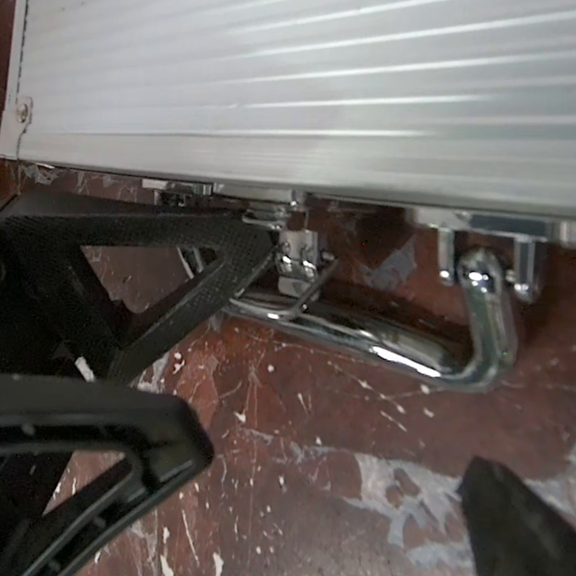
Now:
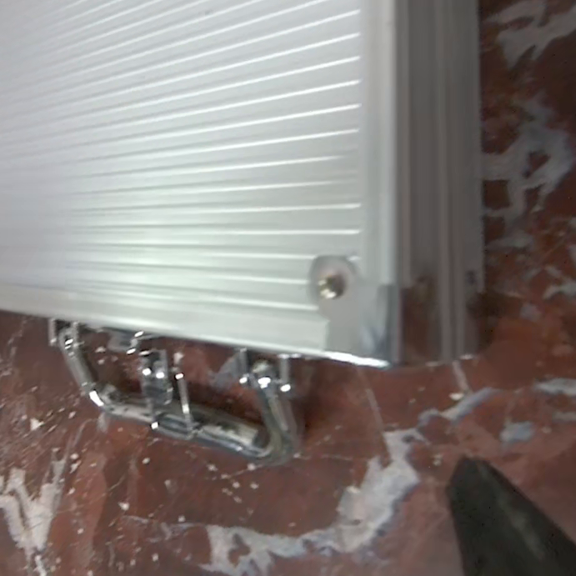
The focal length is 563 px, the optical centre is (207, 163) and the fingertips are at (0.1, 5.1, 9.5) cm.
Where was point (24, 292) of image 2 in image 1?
[142, 143]
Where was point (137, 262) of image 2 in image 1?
[312, 92]
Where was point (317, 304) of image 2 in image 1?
out of view
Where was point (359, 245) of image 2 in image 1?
out of view
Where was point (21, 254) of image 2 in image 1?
[134, 101]
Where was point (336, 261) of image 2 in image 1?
out of view
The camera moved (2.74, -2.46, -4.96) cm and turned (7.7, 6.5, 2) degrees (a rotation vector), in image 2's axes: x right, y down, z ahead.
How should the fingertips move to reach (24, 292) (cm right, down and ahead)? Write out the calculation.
Same point in image 1: (142, 143)
Lens distortion: small, but non-square pixels can throw off triangulation
Depth ≈ 18.8 cm
Right of the camera ≈ -6.1 cm
Down from the camera ≈ 4.0 cm
From the fingertips = (right, down, depth) - fingertips = (-6.1, 4.0, 18.8) - (0.1, 5.1, 9.5) = (-6.2, -1.1, 9.3) cm
Would the fingertips close on that exact spot? no
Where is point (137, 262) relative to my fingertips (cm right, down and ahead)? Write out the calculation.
Same point in image 1: (312, 92)
Lens distortion: small
With the camera's turn undone = (312, 92) rotated by (-7.7, -6.5, -2) degrees = (245, 166)
Parallax in x = 245 - 137 = 108 px
Pixels from centre = 245 - 207 = 38 px
Depth = (focal length · move right - pixels from centre · move ahead) / parallax = (563 · 2.74 - 38 · (-4.96)) / 108 = (1542.62 - (-188.48)) / 108 = 1731.1 / 108 = 16.0 cm
Right of the camera ≈ -2.0 cm
Down from the camera ≈ 2.6 cm
From the fingertips = (right, down, depth) - fingertips = (-2.0, 2.6, 16.0) - (0.1, 5.1, 9.5) = (-2.1, -2.5, 6.5) cm
Would the fingertips close on that exact spot? no
